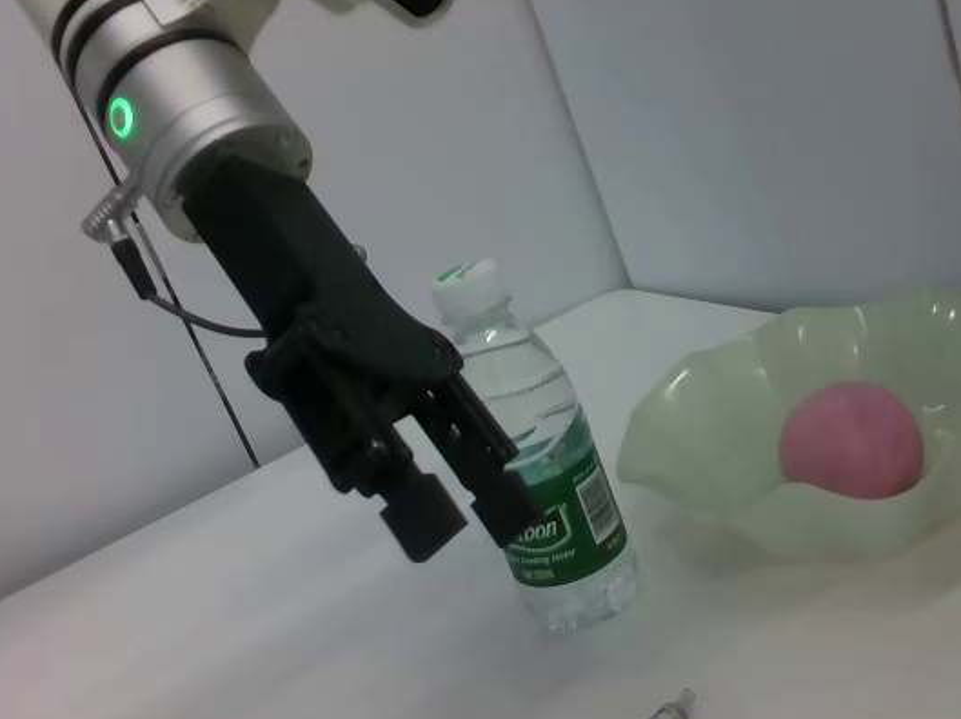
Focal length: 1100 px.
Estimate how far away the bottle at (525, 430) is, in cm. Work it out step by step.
Physical span ≈ 17.7 cm
Edges: (466, 266), (594, 621)
Apparent span = √((594 - 466)² + (621 - 266)²) = 377 px
Depth = focal length × physical span / apparent span = 1100 × 17.7 / 377 = 51.6 cm
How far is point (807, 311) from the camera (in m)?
0.63
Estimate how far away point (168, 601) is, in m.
0.71
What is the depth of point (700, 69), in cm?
77.8
